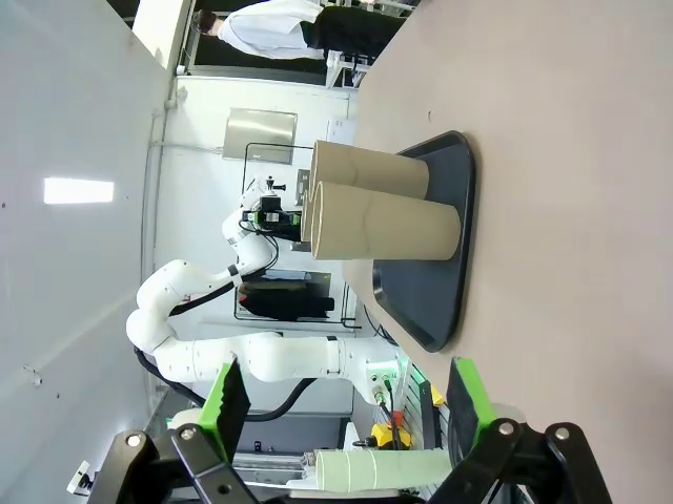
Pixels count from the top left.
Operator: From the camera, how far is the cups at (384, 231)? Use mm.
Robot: Approximately 390 millimetres.
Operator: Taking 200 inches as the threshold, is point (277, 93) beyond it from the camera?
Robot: No.
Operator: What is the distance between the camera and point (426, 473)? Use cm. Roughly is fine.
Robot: Approximately 62 centimetres.
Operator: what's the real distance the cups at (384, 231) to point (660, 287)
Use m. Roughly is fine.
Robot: Approximately 0.27 metres.
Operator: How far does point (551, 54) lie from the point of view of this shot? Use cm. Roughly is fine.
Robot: Approximately 25 centimetres.
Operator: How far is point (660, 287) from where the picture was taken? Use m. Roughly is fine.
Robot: Approximately 0.16 metres.
